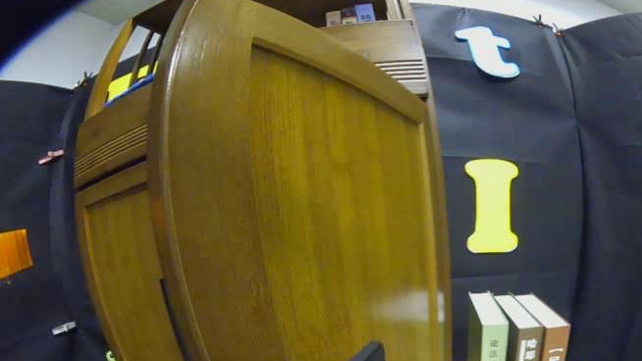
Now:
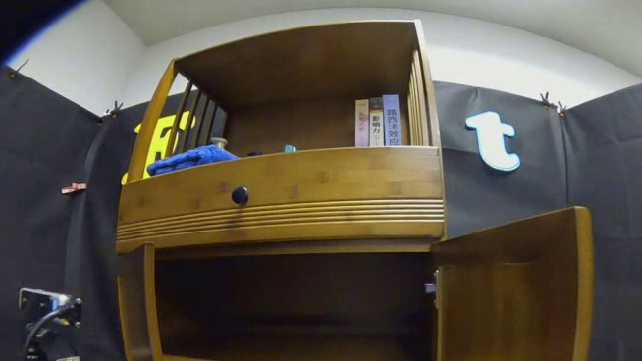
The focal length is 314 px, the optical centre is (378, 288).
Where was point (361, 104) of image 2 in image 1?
[333, 14]
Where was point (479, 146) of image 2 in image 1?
[472, 55]
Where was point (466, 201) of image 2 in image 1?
[463, 104]
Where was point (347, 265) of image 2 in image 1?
hidden
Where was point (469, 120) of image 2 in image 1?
[459, 32]
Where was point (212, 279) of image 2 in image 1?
hidden
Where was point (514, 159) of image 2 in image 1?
[513, 67]
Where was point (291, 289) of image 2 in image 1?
hidden
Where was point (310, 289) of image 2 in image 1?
hidden
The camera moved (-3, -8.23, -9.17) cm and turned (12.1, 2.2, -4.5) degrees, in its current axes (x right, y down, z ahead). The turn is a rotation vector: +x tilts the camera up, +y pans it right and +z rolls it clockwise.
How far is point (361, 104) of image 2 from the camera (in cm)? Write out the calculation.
Same point in image 1: (333, 14)
Lens distortion: too large to triangulate
Estimated depth ≈ 62.3 cm
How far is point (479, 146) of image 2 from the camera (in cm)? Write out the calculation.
Same point in image 1: (472, 55)
Lens distortion: too large to triangulate
Estimated depth ≈ 95.6 cm
